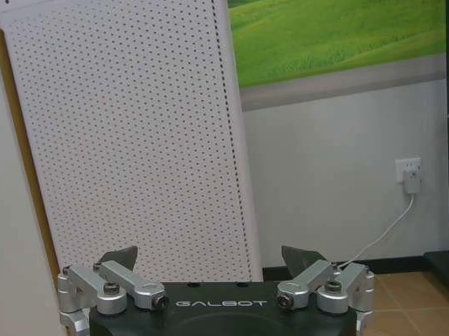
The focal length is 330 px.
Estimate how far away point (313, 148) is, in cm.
121.3
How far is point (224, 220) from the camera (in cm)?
81.1
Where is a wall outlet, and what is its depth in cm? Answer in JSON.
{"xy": [414, 162], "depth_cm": 115.9}
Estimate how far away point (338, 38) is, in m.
1.125
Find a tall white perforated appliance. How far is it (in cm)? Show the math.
Position in the image: (122, 55)
Edge pixels: (30, 145), (242, 116)
Span in the image = sqrt((242 - 30)**2 + (145 - 116)**2) = 214 px
True span ~ 54.1 cm
Depth = focal length * true span / span in the image = 330 * 54.1 / 214 = 83.4 cm
